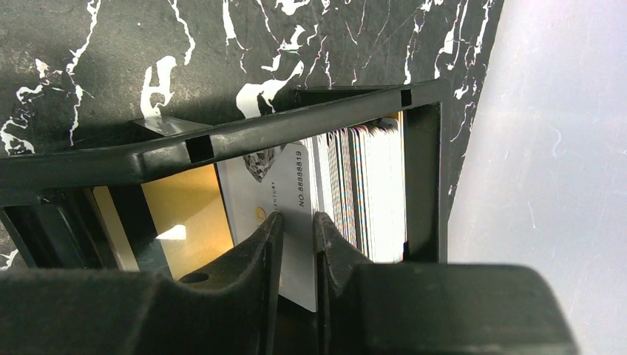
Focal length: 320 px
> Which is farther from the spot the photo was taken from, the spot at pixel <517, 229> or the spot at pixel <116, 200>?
The more distant is the spot at pixel <517, 229>.
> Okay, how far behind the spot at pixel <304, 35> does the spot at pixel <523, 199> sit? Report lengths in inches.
It's 5.1 inches farther away.
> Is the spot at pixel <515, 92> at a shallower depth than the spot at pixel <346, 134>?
No
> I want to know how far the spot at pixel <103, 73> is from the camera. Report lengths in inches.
That's 5.4 inches.
